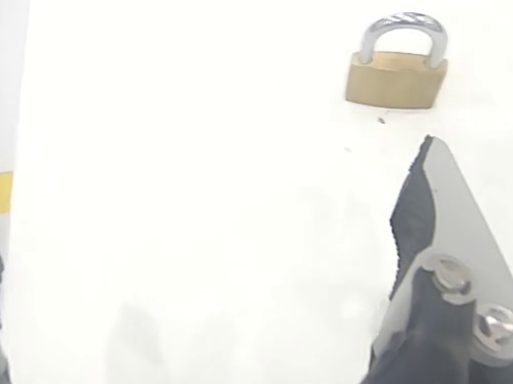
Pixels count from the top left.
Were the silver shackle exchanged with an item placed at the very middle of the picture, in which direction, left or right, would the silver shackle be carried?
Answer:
left
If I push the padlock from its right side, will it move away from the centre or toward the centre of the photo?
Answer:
toward the centre
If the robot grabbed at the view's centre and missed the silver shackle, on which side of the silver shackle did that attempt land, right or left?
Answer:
left
